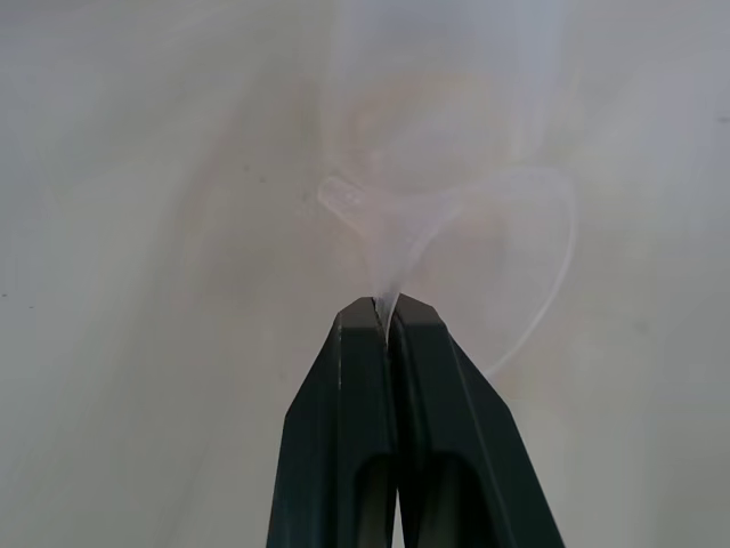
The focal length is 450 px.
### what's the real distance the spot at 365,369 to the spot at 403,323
0.5 inches

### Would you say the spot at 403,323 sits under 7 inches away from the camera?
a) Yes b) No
a

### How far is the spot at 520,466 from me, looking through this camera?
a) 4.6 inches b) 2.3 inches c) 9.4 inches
b

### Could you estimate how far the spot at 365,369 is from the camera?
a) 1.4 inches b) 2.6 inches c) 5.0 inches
b

